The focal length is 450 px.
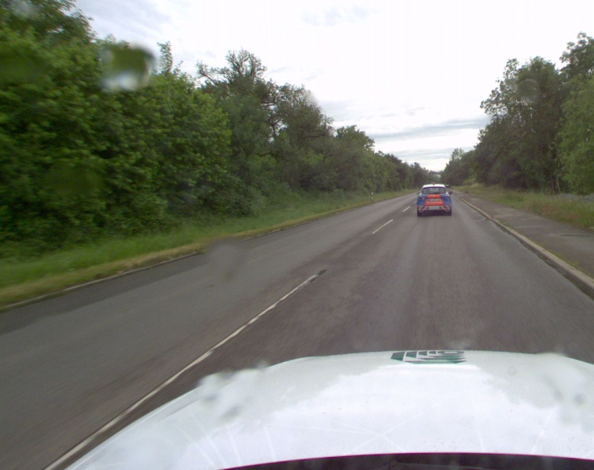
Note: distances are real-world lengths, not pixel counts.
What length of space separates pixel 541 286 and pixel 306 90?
38789mm

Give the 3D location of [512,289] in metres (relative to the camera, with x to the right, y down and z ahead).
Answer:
(3.00, 0.80, 5.85)

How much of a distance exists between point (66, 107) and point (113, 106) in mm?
1774

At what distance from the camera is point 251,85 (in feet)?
96.7

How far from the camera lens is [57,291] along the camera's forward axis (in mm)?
9117

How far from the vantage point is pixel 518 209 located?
19.8 meters

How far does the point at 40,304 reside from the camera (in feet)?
27.9

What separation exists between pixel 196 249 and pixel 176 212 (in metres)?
8.29

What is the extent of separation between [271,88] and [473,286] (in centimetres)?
2493

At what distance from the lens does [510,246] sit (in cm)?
962

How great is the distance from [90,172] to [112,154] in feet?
6.54

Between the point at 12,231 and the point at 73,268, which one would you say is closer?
the point at 73,268

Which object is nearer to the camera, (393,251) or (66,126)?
(393,251)

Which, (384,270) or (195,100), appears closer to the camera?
(384,270)

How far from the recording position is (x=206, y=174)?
21.6 meters

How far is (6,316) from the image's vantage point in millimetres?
7696

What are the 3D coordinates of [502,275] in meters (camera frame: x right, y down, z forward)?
(3.33, 0.69, 6.82)

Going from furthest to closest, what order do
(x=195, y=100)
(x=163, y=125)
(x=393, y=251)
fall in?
1. (x=195, y=100)
2. (x=163, y=125)
3. (x=393, y=251)

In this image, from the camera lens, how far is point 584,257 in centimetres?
726

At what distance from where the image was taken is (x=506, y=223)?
45.6 feet

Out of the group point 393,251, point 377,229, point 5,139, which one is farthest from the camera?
point 377,229

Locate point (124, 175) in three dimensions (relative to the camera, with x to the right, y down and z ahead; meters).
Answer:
(-5.49, -2.08, 17.19)

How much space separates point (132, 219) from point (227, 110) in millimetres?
9654
